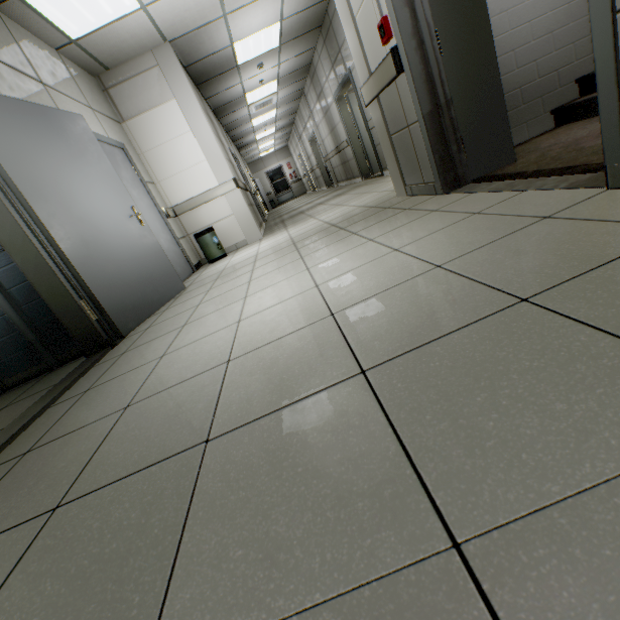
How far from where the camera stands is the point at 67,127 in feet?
9.88

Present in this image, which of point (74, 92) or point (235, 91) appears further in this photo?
point (235, 91)

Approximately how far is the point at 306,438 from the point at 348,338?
0.44 metres

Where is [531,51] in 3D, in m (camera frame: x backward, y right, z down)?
(-3.13, 2.17, -2.52)

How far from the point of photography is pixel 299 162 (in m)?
19.5

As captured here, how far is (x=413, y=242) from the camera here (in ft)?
6.05

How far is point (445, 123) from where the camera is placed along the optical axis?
2.47 meters

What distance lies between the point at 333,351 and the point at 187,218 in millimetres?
5591

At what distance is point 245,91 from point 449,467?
10.2 meters

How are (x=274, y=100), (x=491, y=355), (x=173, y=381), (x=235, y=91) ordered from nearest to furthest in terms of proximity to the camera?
(x=491, y=355), (x=173, y=381), (x=235, y=91), (x=274, y=100)

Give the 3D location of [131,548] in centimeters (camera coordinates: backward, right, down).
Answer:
(-71, -39, 52)

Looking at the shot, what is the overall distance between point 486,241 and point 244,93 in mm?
9455

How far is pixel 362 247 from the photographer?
224 centimetres

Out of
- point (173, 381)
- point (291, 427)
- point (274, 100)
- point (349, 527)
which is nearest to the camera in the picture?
point (349, 527)

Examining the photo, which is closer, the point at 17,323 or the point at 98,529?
the point at 98,529

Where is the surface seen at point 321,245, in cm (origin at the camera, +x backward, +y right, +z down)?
(-294, 10, -59)

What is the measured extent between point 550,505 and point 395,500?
224mm

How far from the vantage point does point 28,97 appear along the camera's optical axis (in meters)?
3.12

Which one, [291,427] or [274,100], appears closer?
[291,427]

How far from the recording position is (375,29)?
259 centimetres

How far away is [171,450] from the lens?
3.23 feet

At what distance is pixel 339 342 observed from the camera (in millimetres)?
1152

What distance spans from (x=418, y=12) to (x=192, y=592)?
126 inches
